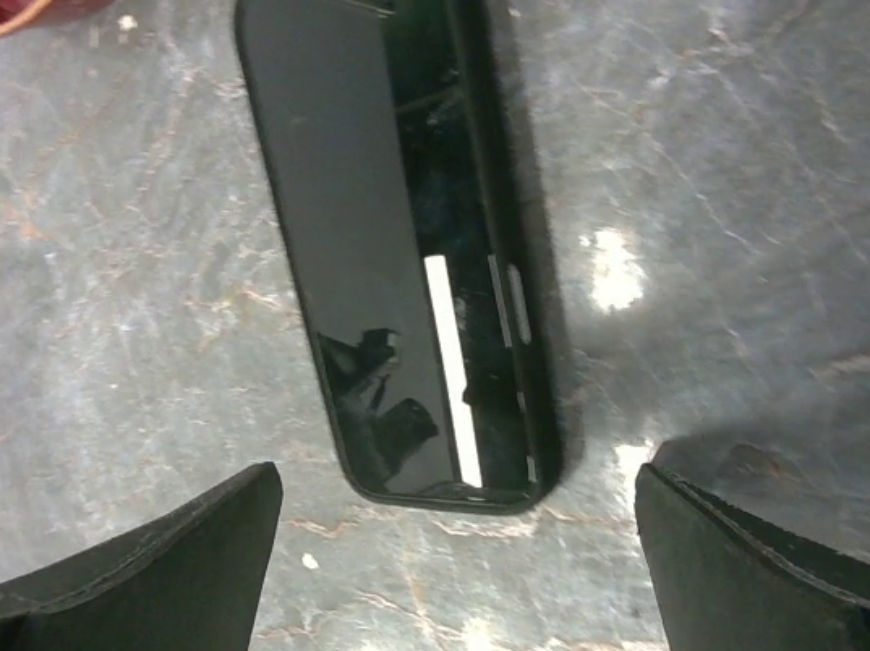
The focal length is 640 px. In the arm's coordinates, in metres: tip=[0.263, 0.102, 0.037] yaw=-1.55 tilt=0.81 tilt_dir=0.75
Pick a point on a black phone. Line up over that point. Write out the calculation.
Black phone: at (376, 96)
Where the gripper would land: (495, 456)
Error right in the image: about -0.032 m
Error up in the image: about 0.088 m
Image right, in the arm's axes = (cos(yaw), sin(yaw)) = (cos(-1.55), sin(-1.55)) = (0.021, -1.000)
Image up, in the arm's axes = (-sin(yaw), cos(yaw)) = (1.000, 0.021)
Move = error right * image right + error up * image up = -0.032 * (0.021, -1.000) + 0.088 * (1.000, 0.021) = (0.087, 0.034) m
New position = tip + move = (0.263, 0.102) + (0.087, 0.034) = (0.350, 0.136) m
Length of the move = sqrt(0.087^2 + 0.034^2) = 0.093 m
Lined up before moving (within 0.02 m)? 0.093 >= 0.02, so no
